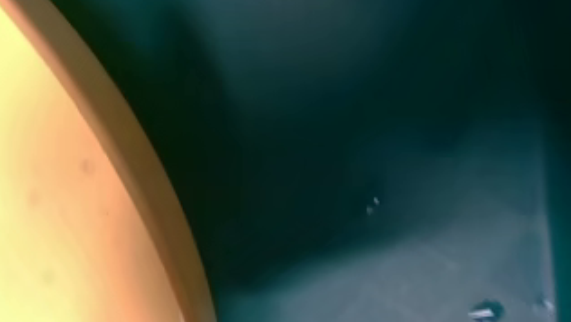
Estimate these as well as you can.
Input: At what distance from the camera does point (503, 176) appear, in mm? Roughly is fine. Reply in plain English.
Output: The camera depth at point (503, 176) is 93 millimeters.
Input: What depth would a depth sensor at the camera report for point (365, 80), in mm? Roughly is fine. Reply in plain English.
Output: The camera sees point (365, 80) at a depth of 92 millimeters.
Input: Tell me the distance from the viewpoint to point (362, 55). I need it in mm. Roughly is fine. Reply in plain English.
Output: Point (362, 55) lies at roughly 90 millimeters from the camera.
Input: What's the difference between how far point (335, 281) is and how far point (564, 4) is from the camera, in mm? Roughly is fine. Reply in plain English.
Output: The offset in depth of point (335, 281) relative to point (564, 4) is 22 millimeters.
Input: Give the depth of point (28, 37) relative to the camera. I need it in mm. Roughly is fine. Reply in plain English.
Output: Measured from the camera, point (28, 37) is 88 millimeters away.
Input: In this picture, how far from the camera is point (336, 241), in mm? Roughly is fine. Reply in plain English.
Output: The image puts point (336, 241) at a depth of 102 millimeters.
